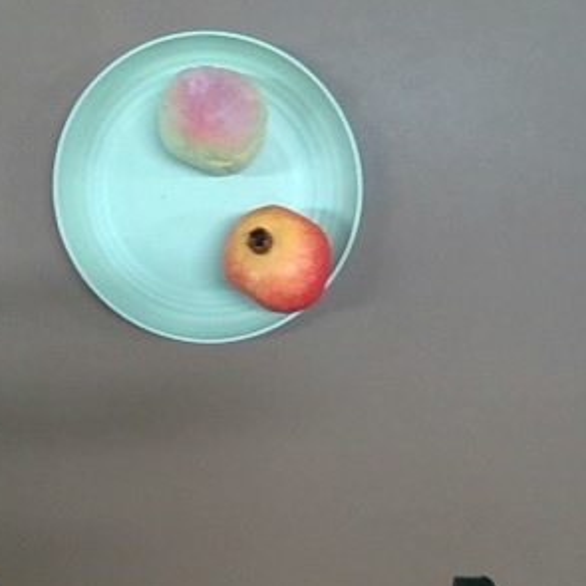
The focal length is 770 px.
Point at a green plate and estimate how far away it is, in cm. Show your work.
Location: (146, 221)
Edge pixels: (98, 294), (314, 78)
Size in pixels = sqrt((314 - 98)^2 + (294 - 78)^2) = 305 px
Real size: about 22.7 cm
Depth = focal length * real size / size in pixels = 770 * 22.7 / 305 = 57.3 cm
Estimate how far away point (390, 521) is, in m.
0.634
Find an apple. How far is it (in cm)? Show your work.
Location: (275, 251)
Edge pixels: (229, 233), (325, 281)
Size in pixels = sqrt((325 - 229)^2 + (281 - 233)^2) = 107 px
Real size: about 7.5 cm
Depth = focal length * real size / size in pixels = 770 * 7.5 / 107 = 54.0 cm
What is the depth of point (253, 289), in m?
0.536
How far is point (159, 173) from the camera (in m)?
0.580
